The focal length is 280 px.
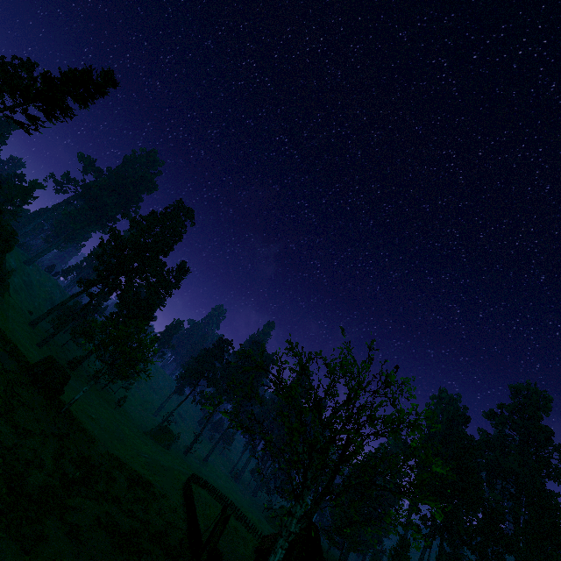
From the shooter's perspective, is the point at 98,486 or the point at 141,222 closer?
the point at 98,486

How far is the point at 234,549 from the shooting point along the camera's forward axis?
126 feet

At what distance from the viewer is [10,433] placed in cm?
1706

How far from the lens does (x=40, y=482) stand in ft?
50.9

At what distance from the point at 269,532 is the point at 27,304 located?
256 feet

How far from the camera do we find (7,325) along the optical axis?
30625 millimetres

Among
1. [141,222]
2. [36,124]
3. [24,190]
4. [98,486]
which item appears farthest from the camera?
[24,190]

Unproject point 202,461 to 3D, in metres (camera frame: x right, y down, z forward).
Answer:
(-22.03, 50.82, 78.75)

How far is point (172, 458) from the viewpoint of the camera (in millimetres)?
57094

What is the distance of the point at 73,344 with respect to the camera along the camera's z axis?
7644cm

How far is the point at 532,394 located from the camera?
78.9 meters

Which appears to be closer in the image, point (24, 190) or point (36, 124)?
point (36, 124)

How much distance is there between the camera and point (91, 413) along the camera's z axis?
129ft

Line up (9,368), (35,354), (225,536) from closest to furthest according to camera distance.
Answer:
(9,368) → (35,354) → (225,536)

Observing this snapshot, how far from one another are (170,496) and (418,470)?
73.9m

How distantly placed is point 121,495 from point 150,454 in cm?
2630

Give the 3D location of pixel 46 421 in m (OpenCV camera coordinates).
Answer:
(-18.26, 10.96, 21.84)

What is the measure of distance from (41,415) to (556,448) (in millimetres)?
101603

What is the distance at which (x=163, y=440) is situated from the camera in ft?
202

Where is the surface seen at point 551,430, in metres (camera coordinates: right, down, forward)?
(68.01, 37.68, 70.31)

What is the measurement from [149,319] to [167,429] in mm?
26461

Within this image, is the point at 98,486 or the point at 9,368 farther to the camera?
the point at 9,368

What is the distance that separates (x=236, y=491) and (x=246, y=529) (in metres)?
41.0
